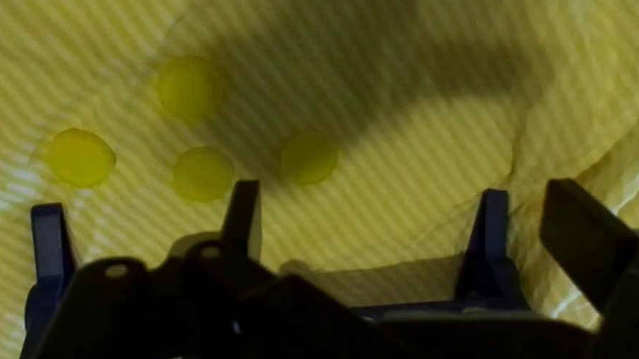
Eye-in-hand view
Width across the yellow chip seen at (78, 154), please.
around 32 mm
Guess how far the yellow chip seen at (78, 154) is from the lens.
around 266 mm
